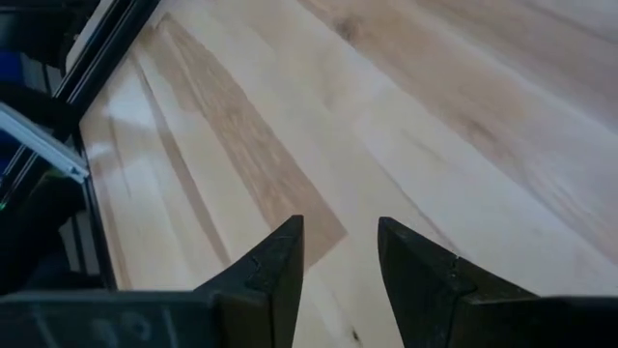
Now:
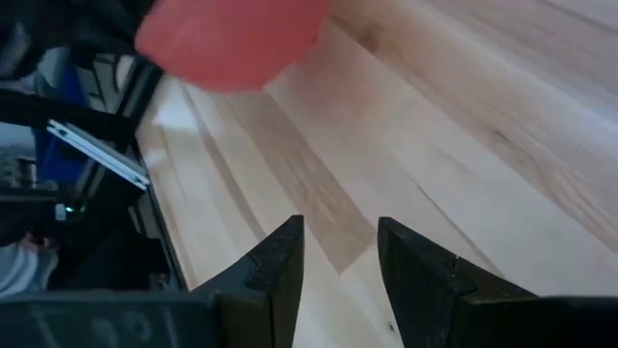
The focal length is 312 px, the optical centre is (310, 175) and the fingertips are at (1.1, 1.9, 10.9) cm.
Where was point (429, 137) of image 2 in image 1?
[404, 128]
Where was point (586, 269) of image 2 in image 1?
[566, 265]
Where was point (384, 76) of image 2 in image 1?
[360, 66]
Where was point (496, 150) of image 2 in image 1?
[474, 142]
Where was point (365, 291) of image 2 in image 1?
[326, 293]
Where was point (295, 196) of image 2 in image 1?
[256, 190]
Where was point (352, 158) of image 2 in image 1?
[321, 148]
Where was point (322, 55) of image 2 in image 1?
[295, 44]
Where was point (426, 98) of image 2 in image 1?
[403, 90]
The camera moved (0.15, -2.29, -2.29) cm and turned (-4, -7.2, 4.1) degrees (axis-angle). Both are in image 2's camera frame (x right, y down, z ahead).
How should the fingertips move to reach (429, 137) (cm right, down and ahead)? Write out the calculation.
Match in image 1: (404, 128)
Lens distortion: small
Without the rotation = (404, 128) rotated by (4, 7.2, -4.1) degrees = (446, 94)
Parallax in y = 94 - 137 = -43 px
Pixels from centre = 94 - 175 = -81 px
Depth = (focal length · move down - pixels from centre · move ahead) / parallax = (312 · (-2.29) - (-81) · (-2.29)) / (-43) = (-714.48 - 185.49) / (-43) = -899.97 / (-43) = 20.9 cm
Right of the camera = (x - centre x) · depth / focal length = (429 - 310) · 20.9 / 312 = 8.0 cm
Down from the camera = (y - centre y) · depth / focal length = (137 - 175) · 20.9 / 312 = -2.5 cm
From the fingertips = (right, down, depth) - fingertips = (8.0, -2.5, 20.9) - (1.1, 1.9, 10.9) = (6.9, -4.4, 10.0) cm
Between the fingers? no
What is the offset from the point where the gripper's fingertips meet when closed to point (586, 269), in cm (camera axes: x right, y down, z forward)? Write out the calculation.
Match in image 1: (566, 265)
Lens distortion: small
Without the rotation = (566, 265) rotated by (4, 7.2, -4.1) degrees = (640, 230)
Parallax in x = 640 - 586 = 54 px
Pixels from centre = 640 - 310 = 330 px
Depth = (focal length · move right - pixels from centre · move ahead) / parallax = (312 · 0.15 - 330 · (-2.29)) / 54 = (46.8 - (-755.7)) / 54 = 802.5 / 54 = 14.9 cm
Right of the camera ≈ 13.4 cm
Down from the camera ≈ 4.5 cm
From the fingertips = (right, down, depth) - fingertips = (13.4, 4.5, 14.9) - (1.1, 1.9, 10.9) = (12.3, 2.6, 4.0) cm
Between the fingers? no
